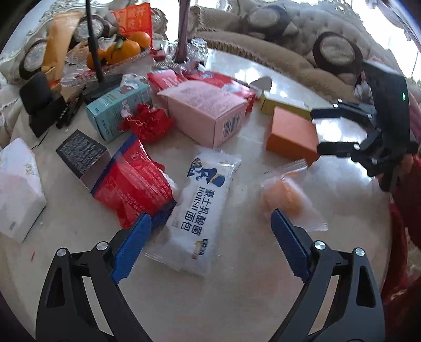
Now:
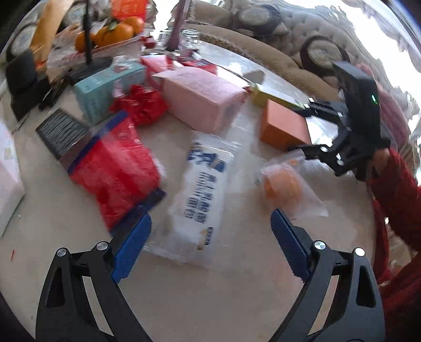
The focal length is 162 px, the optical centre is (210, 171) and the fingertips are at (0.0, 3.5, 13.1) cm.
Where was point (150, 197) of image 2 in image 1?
[163, 210]
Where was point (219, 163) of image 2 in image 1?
[218, 177]
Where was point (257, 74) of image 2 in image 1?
[264, 80]
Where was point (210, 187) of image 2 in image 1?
[206, 202]
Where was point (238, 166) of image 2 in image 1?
[239, 179]
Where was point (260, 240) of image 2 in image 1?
[256, 252]
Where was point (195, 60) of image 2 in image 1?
[200, 72]
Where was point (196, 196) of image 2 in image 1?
[193, 210]
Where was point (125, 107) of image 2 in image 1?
[133, 126]
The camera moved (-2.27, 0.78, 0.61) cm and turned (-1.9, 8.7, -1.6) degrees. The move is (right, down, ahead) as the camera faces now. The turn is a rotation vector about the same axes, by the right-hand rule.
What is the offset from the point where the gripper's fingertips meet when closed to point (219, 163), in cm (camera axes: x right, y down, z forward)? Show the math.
Same point in image 1: (218, 177)
Lens distortion: small
Corrected for the turn = (218, 177) rotated by (1.9, -8.7, 1.6) degrees = (193, 172)
Shift in x = 193 - 219 = -26 px
Pixels from centre = 193 - 210 = -17 px
Depth = (focal length * move right - pixels from centre * move ahead) / shift = (162 * (-2.27) - (-17) * 0.61) / (-26) = (-367.74 - (-10.37)) / (-26) = -357.37 / (-26) = 13.7 cm
Right of the camera = (x - centre x) * depth / focal length = (219 - 210) * 13.7 / 162 = 0.8 cm
Down from the camera = (y - centre y) * depth / focal length = (163 - 171) * 13.7 / 162 = -0.7 cm
From the fingertips = (right, down, depth) - fingertips = (0.8, -0.7, 13.7) - (0.0, 3.5, 13.1) = (0.8, -4.2, 0.6) cm
Would the fingertips close on that exact spot? no
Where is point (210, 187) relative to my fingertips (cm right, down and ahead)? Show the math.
Same point in image 1: (206, 202)
Lens distortion: small
Corrected for the turn = (206, 202) rotated by (1.9, -8.7, 1.6) degrees = (180, 196)
Shift in x = 180 - 210 = -30 px
Pixels from centre = 180 - 210 = -30 px
Depth = (focal length * move right - pixels from centre * move ahead) / shift = (162 * (-2.27) - (-30) * 0.61) / (-30) = (-367.74 - (-18.3)) / (-30) = -349.44 / (-30) = 11.6 cm
Right of the camera = (x - centre x) * depth / focal length = (210 - 210) * 11.6 / 162 = 0.0 cm
Down from the camera = (y - centre y) * depth / focal length = (187 - 171) * 11.6 / 162 = 1.1 cm
From the fingertips = (right, down, depth) - fingertips = (0.0, 1.1, 11.6) - (0.0, 3.5, 13.1) = (0.0, -2.4, -1.5) cm
Would the fingertips close on that exact spot? no
